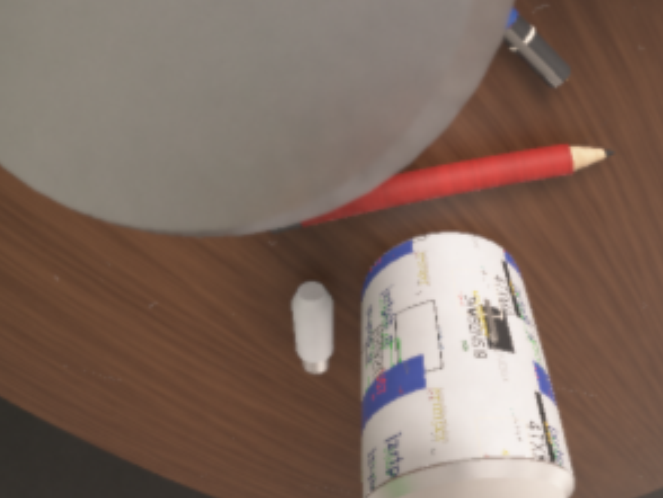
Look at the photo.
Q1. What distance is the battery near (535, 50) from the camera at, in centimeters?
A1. 15.0

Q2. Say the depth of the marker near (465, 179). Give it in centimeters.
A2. 18.4

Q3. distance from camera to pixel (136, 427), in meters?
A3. 0.338

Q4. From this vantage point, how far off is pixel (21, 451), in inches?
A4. 80.7

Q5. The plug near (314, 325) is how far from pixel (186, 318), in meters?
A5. 0.073

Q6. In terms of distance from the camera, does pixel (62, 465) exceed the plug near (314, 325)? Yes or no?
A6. yes

